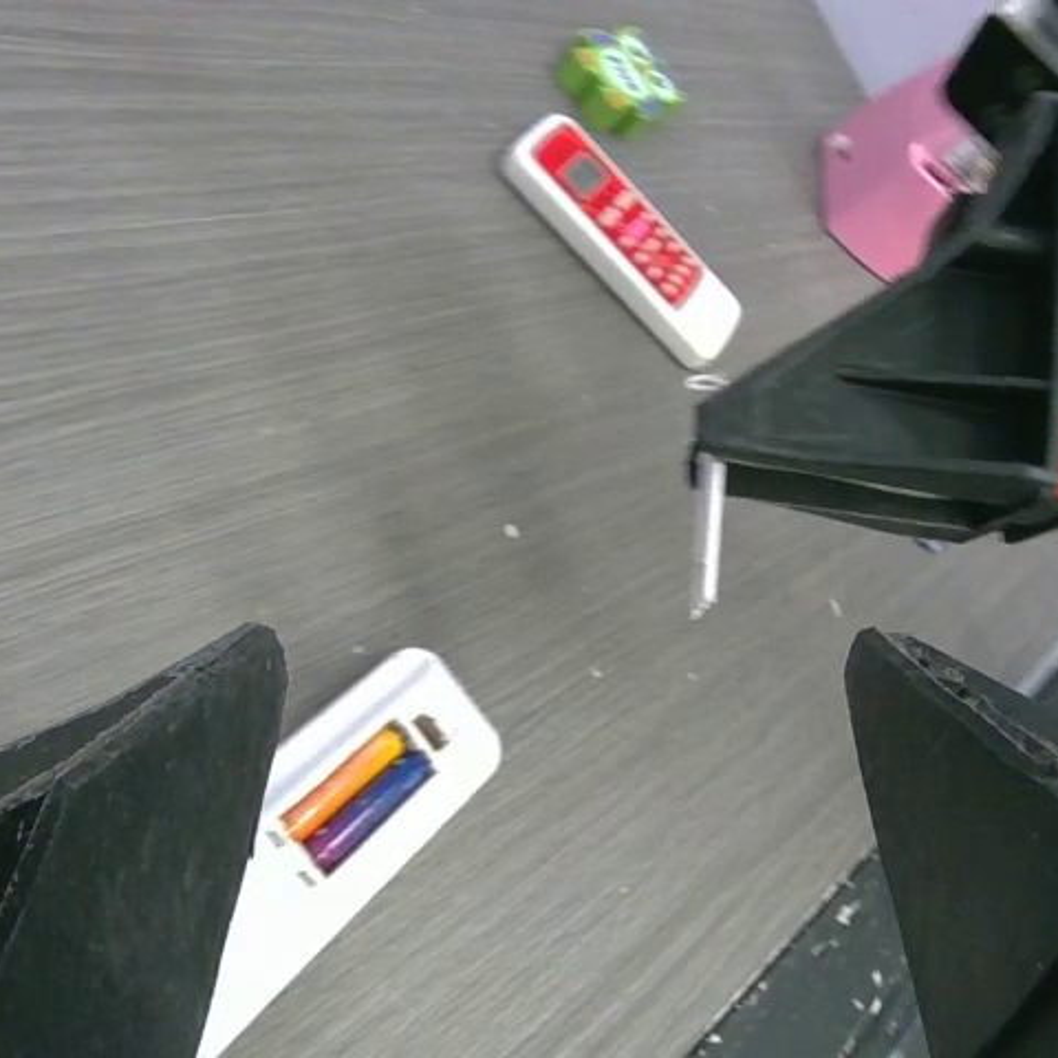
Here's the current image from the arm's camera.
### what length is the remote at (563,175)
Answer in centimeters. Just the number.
13.6

